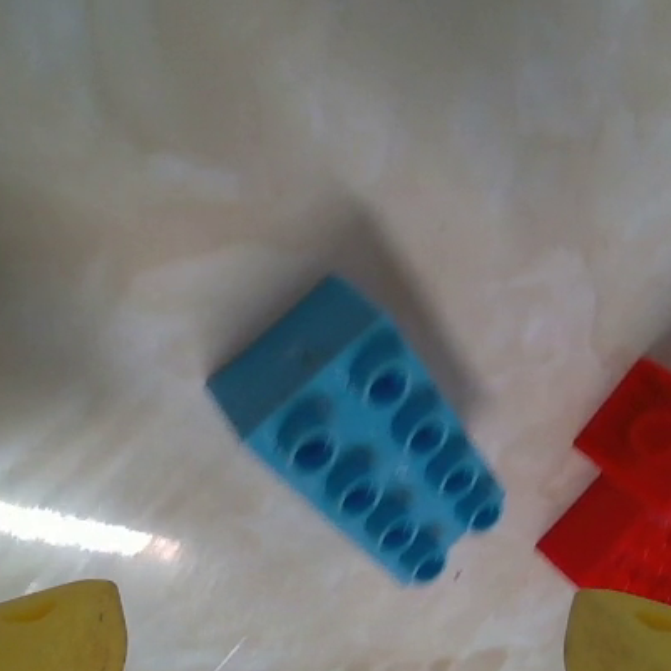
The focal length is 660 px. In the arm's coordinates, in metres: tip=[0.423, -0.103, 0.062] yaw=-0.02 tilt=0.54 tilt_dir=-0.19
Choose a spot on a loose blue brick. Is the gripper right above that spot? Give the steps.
Loose blue brick: at (357, 425)
Where the gripper would land: (226, 447)
Gap right in the image ≈ 0.017 m
Gap up in the image ≈ 0.012 m
Image right, in the arm's axes = (cos(yaw), sin(yaw)) = (cos(-0.02), sin(-0.02)) = (1.000, -0.020)
Image up, in the arm's axes = (-sin(yaw), cos(yaw)) = (0.020, 1.000)
Move = gap right · image right + gap up · image up = 0.017 · (1.000, -0.020) + 0.012 · (0.020, 1.000) = (0.017, 0.012) m
Goal = tip + move = (0.423, -0.103) + (0.017, 0.012) = (0.440, -0.091) m
Length of the move = √(0.017² + 0.012²) = 0.021 m
Lined up (within 0.02 m)? 0.021 ≥ 0.02, so no
